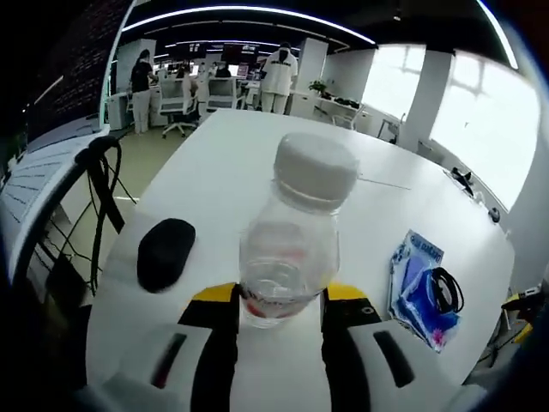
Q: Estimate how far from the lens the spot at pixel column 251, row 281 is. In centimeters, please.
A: 7.9 centimeters
